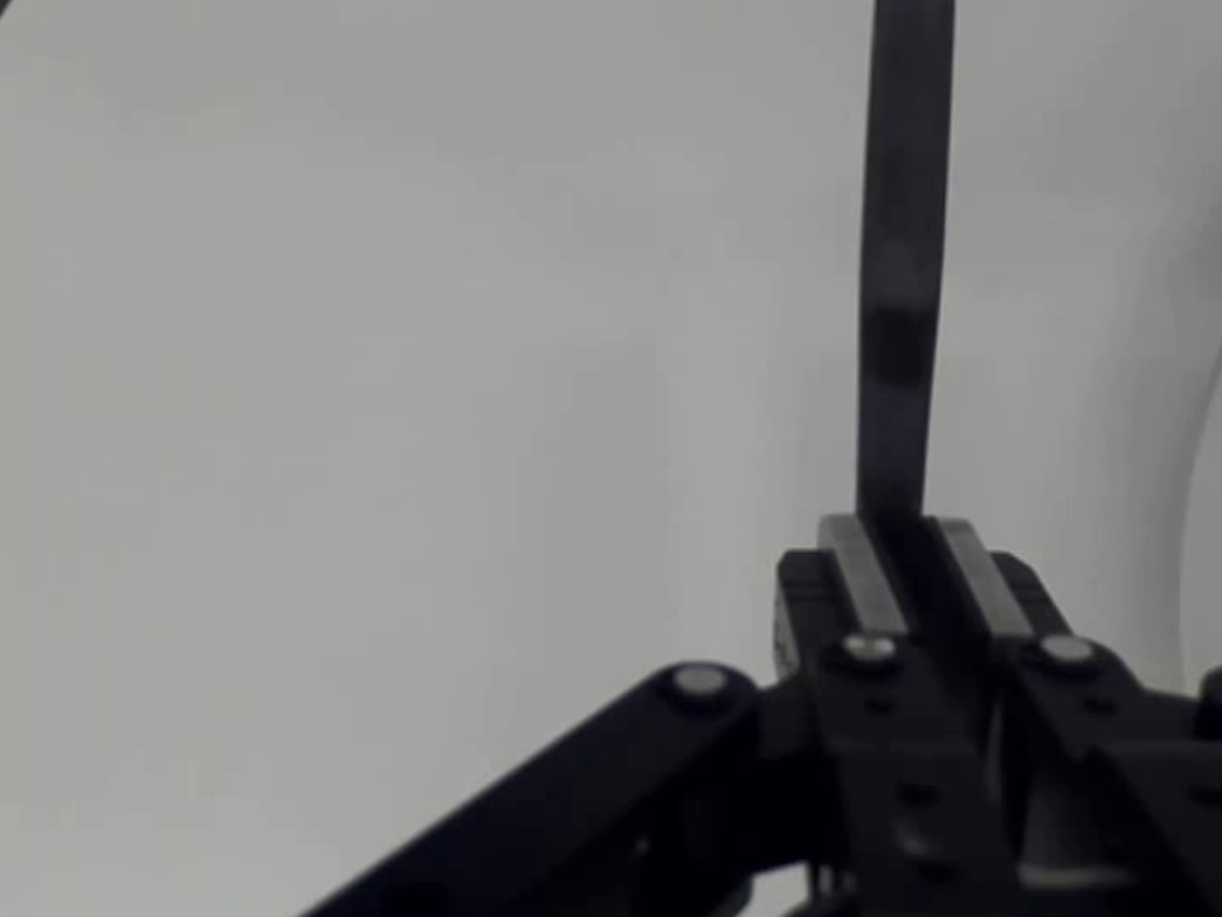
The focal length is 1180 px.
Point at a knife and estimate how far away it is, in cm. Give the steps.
Location: (908, 161)
Edge pixels: (861, 217), (944, 221)
Size in the image = √((944 − 861)² + (221 − 217)²) = 83 px
Actual size ≈ 1.1 cm
Distance from the camera = focal length × actual size ÷ size in the image = 1180 × 1.1 ÷ 83 = 15.6 cm
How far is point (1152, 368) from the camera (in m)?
0.216
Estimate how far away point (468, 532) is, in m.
0.263
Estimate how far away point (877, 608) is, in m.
0.137
